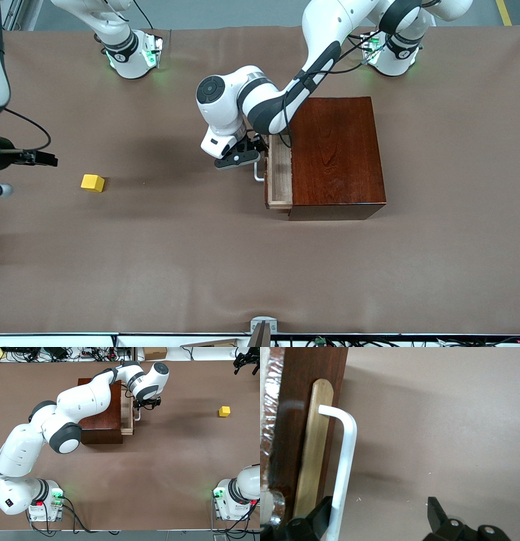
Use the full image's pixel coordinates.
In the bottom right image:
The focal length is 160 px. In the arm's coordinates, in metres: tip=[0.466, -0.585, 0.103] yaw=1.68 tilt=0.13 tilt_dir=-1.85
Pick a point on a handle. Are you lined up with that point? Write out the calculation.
Handle: at (343, 468)
Spot straight below the gripper: (393, 478)
Gap right in the image ≈ -0.022 m
Gap up in the image ≈ 0.046 m
Image right, in the arm's axes = (cos(yaw), sin(yaw)) = (cos(1.68), sin(1.68)) = (-0.109, 0.994)
Image up, in the arm's axes = (-sin(yaw), cos(yaw)) = (-0.994, -0.109)
Move = gap right · image right + gap up · image up = -0.022 · (-0.109, 0.994) + 0.046 · (-0.994, -0.109) = (-0.043, -0.027) m
Target = tip + move = (0.466, -0.585) + (-0.043, -0.027) = (0.423, -0.612) m
Length of the move = √((-0.043)² + (-0.027)²) = 0.051 m
Lined up (within 0.02 m)? 0.051 ≥ 0.02, so no
